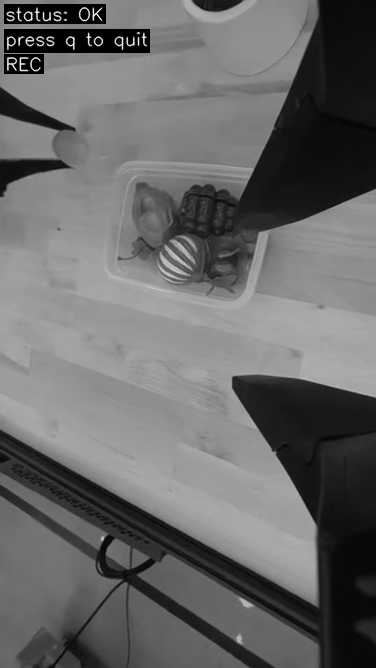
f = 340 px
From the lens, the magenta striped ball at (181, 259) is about 32.3 centimeters away.
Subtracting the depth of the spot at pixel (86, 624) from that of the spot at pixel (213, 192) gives -144.8 centimeters.
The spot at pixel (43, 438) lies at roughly 51.0 centimeters from the camera.
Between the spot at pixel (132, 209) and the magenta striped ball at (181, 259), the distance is 9.3 centimeters.
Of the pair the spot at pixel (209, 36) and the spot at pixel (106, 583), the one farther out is the spot at pixel (106, 583).
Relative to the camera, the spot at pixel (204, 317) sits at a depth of 37.3 centimeters.
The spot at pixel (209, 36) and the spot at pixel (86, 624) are 240.1 centimeters apart.
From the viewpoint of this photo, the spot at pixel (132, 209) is 36.5 centimeters away.
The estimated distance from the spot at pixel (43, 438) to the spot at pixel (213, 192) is 42.9 centimeters.
